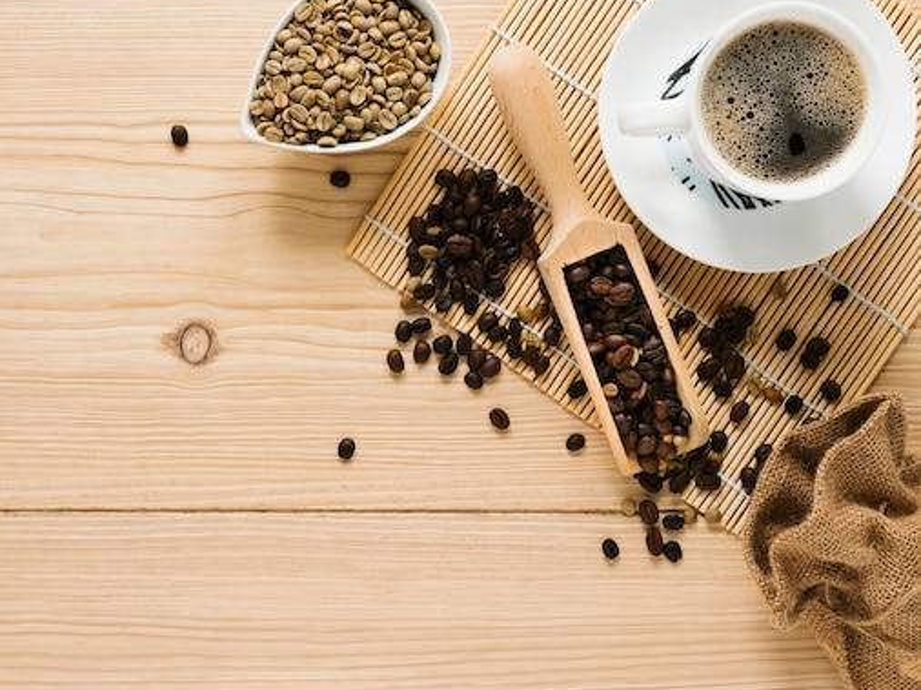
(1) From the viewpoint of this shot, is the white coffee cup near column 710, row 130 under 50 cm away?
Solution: no
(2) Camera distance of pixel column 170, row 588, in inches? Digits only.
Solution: 37.2
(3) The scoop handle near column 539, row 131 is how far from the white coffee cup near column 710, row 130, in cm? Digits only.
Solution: 8.9
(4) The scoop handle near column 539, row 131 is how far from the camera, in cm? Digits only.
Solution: 87.7
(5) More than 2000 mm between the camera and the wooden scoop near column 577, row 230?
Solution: no
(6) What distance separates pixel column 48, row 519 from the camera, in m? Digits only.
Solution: 0.945
